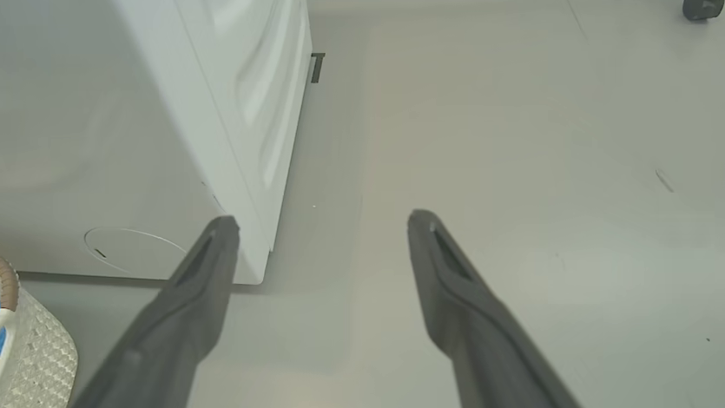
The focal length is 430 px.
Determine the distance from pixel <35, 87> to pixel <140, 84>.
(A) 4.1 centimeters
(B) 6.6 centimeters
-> (B)
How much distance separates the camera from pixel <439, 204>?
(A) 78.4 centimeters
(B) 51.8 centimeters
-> (B)
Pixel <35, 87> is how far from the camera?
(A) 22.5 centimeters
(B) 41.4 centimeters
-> (A)
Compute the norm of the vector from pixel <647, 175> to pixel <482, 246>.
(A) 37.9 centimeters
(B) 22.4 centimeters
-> (B)
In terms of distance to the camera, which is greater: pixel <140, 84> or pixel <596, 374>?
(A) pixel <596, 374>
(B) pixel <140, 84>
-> (A)
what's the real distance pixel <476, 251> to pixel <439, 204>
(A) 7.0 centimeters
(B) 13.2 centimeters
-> (A)
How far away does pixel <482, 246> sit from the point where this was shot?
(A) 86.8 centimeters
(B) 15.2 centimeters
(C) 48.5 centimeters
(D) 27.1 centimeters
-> (C)
